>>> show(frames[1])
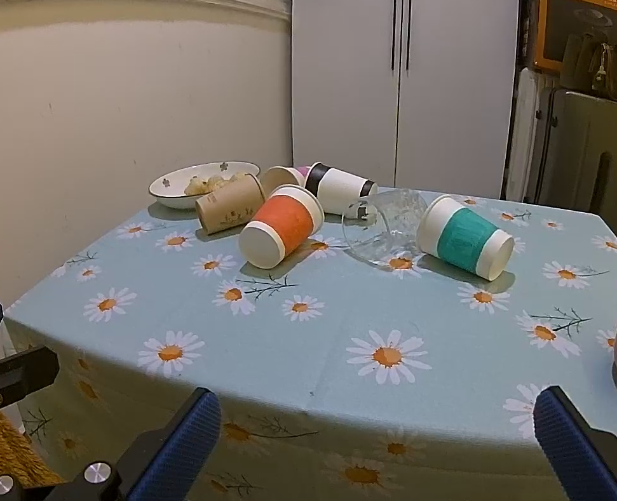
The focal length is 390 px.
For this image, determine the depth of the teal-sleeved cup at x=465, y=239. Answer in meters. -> Around 0.38 m.
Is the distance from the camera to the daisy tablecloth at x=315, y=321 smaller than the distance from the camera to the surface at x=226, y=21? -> Yes.
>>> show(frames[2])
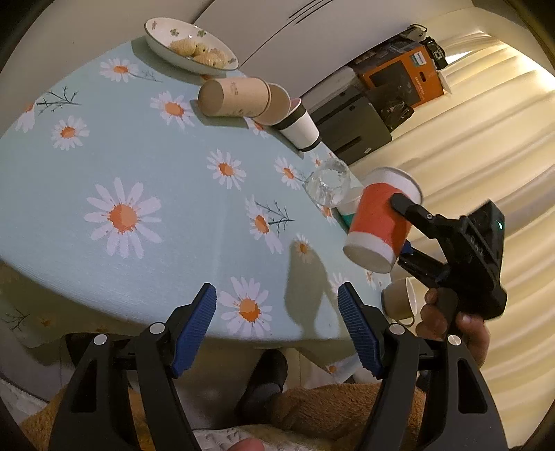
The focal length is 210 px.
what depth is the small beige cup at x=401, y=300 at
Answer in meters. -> 0.40 m from the camera.
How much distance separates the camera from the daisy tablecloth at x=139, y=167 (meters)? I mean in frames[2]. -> Estimated at 0.15 m.
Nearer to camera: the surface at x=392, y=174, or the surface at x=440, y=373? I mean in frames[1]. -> The surface at x=440, y=373, I think.
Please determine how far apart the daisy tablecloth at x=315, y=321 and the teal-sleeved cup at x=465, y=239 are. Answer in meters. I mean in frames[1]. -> Approximately 0.18 m.
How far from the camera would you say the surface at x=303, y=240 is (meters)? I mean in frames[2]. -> Maybe 0.29 m.
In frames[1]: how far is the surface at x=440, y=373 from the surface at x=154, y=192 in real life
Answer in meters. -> roughly 0.56 m
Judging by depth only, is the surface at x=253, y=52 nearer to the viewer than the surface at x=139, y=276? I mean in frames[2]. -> No.
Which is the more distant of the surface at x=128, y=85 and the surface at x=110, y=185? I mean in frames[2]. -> I think the surface at x=128, y=85.
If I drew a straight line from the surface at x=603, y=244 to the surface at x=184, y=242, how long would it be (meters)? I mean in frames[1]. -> Just about 0.60 m.
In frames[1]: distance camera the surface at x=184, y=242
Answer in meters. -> Close to 0.52 m.
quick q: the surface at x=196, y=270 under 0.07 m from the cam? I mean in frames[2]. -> No.
